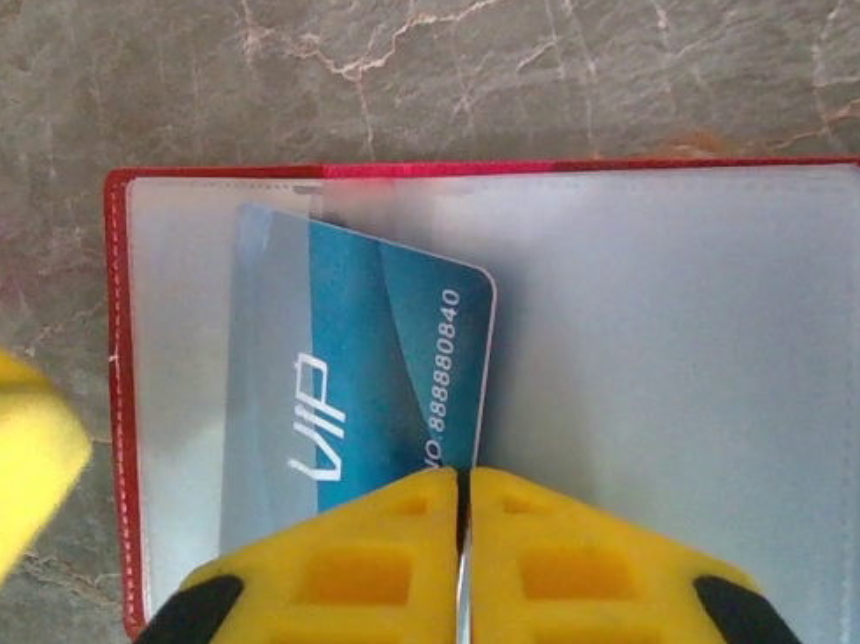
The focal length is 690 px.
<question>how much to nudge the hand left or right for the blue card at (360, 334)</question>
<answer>Just about 1.6 centimetres left.</answer>
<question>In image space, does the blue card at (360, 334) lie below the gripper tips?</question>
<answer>No.</answer>
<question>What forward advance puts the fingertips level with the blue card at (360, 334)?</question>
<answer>That'd be 1.8 centimetres.</answer>
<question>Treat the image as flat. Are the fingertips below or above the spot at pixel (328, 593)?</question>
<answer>In the image, the fingertips are above the spot at pixel (328, 593).</answer>
